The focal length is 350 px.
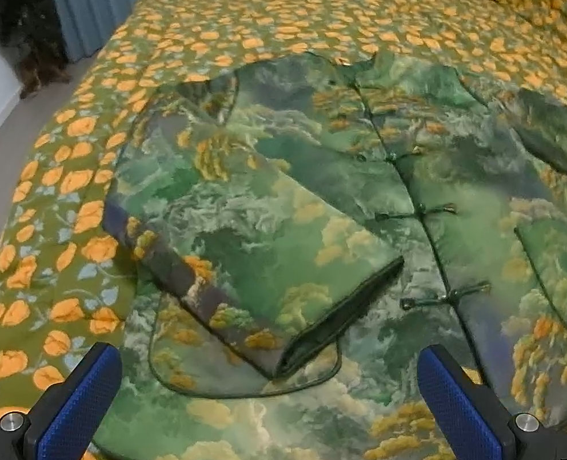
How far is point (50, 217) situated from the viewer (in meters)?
0.398

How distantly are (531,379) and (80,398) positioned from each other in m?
0.277

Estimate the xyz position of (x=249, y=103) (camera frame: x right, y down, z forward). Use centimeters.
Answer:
(-4.6, -17.8, 46.8)

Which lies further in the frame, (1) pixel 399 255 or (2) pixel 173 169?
(2) pixel 173 169

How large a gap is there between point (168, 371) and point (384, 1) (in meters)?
1.187

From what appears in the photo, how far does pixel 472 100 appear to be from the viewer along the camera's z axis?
1.504 ft

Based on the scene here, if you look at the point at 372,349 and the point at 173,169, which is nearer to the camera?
the point at 372,349

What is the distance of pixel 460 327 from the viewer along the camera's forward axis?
0.793 ft

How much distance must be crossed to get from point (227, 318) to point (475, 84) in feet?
1.699

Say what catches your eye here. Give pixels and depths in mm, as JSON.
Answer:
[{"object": "green landscape-print padded jacket", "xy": [327, 210], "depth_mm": 309}, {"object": "bed cover", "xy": [270, 11], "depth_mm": 865}]

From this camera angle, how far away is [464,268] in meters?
0.278

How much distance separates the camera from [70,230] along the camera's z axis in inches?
15.11

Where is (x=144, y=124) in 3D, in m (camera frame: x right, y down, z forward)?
(-0.180, -0.140, 0.420)

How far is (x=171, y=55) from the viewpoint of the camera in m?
0.694

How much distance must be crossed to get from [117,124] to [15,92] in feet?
6.803

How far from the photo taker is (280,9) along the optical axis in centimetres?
87.2

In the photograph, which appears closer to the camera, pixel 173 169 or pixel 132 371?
pixel 132 371

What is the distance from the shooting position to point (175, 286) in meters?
0.278
